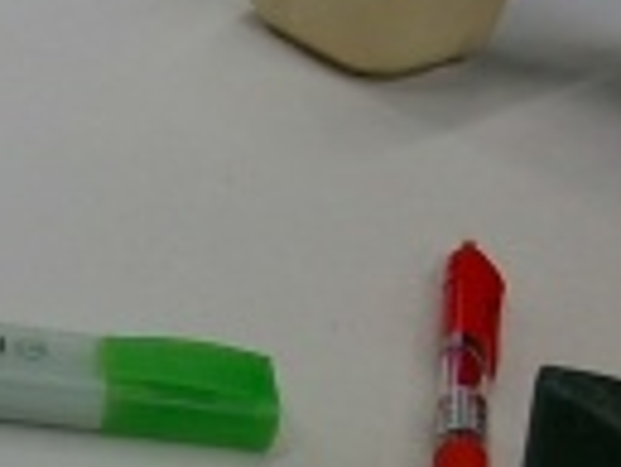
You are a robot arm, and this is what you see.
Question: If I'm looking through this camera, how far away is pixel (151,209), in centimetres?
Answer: 32 centimetres, roughly.

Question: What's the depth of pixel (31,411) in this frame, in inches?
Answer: Approximately 9 inches.

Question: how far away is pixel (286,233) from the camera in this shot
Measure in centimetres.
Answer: About 33 centimetres.

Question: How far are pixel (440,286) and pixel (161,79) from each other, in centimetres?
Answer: Roughly 14 centimetres.

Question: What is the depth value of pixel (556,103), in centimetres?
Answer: Around 46 centimetres.

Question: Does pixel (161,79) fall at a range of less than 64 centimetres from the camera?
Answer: Yes.

